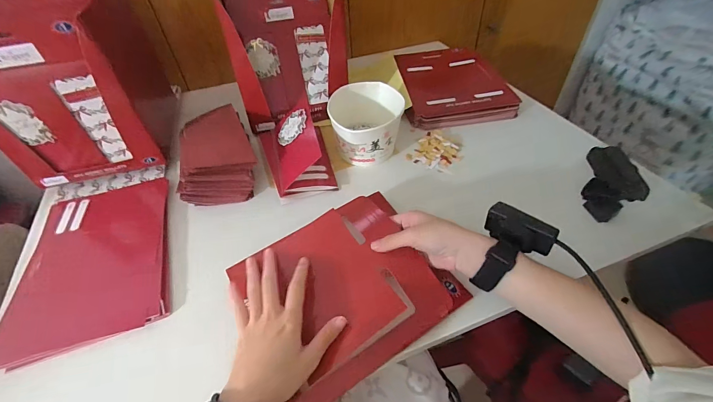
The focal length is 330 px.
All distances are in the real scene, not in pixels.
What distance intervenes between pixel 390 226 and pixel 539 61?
4.373ft

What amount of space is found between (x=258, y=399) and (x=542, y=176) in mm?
580

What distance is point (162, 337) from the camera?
1.259 ft

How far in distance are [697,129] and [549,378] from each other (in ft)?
3.24

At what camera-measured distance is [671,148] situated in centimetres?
108.3

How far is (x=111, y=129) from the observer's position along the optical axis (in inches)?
19.83

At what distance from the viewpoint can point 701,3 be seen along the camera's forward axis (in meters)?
1.01

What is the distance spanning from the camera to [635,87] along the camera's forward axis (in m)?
1.09

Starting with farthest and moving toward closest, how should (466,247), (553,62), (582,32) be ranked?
(553,62), (582,32), (466,247)

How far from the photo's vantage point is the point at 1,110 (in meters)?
0.44

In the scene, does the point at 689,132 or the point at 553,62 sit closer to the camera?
the point at 689,132

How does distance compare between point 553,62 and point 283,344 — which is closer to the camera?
point 283,344

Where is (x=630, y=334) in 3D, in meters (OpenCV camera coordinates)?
(0.236, 0.115, 0.290)

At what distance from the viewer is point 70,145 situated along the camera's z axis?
55.5cm

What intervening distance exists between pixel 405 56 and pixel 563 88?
35.47 inches

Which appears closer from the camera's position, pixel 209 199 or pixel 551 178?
pixel 209 199

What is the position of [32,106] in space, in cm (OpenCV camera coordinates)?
(-47.3, -13.7, 47.3)

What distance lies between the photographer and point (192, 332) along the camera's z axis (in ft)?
1.28

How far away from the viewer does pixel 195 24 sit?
2.320 ft

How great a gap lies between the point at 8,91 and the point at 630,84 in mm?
1542

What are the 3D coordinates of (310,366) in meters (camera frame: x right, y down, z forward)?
(-0.046, 0.162, 0.324)

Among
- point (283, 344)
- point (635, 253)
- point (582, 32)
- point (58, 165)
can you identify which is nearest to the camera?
point (283, 344)

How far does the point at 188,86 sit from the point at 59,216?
41.4 cm
